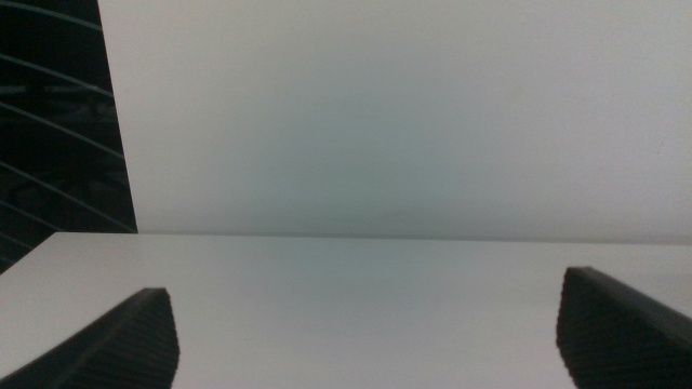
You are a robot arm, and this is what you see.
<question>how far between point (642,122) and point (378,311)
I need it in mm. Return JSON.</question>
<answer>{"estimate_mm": 414}</answer>
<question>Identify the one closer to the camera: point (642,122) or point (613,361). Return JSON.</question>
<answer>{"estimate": "point (613,361)"}</answer>
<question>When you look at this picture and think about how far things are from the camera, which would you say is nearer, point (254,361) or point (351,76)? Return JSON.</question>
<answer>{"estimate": "point (254,361)"}</answer>
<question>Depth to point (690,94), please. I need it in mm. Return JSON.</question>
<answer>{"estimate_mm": 594}</answer>
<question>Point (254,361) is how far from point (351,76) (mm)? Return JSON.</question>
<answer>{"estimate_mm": 344}</answer>
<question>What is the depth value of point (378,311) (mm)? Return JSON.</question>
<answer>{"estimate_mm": 472}</answer>
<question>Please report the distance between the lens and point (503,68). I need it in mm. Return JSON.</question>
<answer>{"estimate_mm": 583}</answer>
